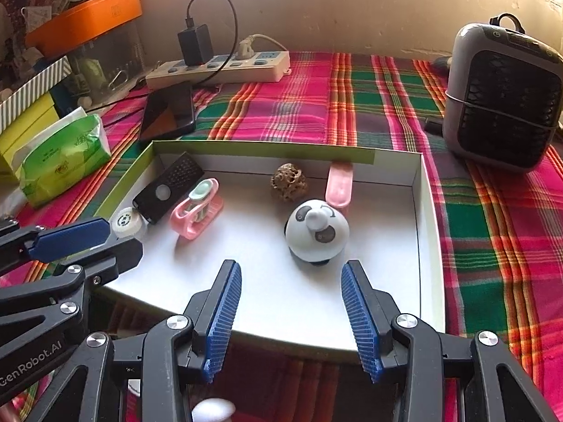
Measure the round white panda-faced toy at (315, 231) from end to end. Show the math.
Real size: about 4.2 cm
Opposite edges: (290, 215), (342, 250)
Size in pixels = sqrt((342 - 290)^2 + (250 - 215)^2) = 63 px
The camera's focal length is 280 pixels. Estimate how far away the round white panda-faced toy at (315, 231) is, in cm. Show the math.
Depth = focal length * real size / size in pixels = 280 * 4.2 / 63 = 18.7 cm
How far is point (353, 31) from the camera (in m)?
0.459
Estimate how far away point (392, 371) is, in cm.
6.4
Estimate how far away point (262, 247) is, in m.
0.195
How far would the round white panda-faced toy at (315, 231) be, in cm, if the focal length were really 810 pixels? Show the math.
Depth = focal length * real size / size in pixels = 810 * 4.2 / 63 = 54.0 cm
